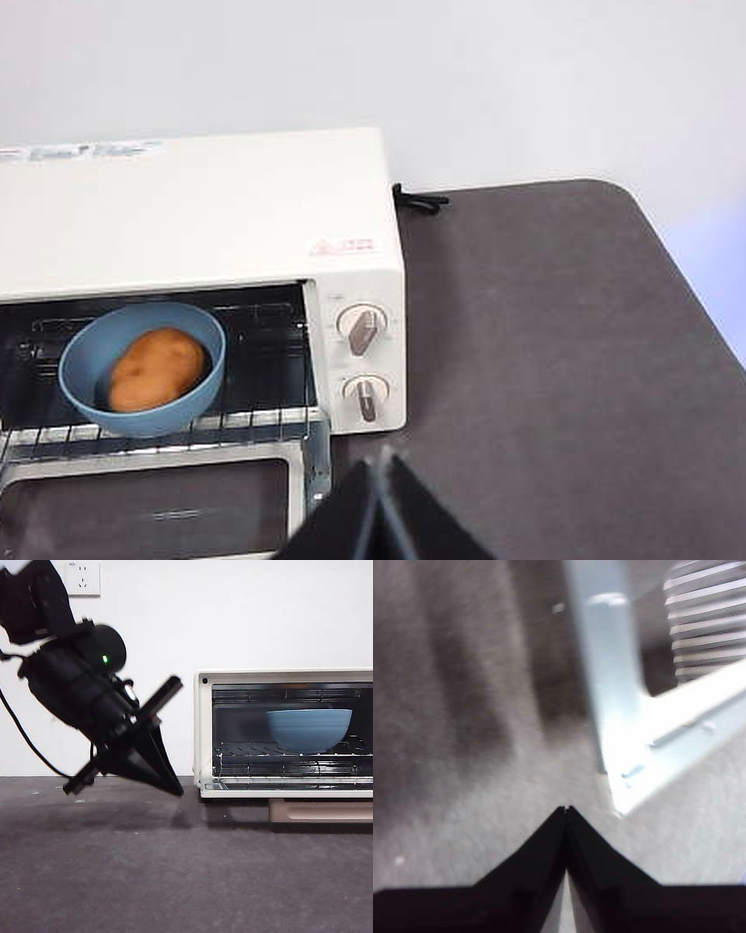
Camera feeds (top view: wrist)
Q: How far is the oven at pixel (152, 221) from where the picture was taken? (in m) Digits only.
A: 0.587
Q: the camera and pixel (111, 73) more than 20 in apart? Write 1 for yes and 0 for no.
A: 1
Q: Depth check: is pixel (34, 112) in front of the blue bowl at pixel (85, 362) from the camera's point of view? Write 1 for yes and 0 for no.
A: 0
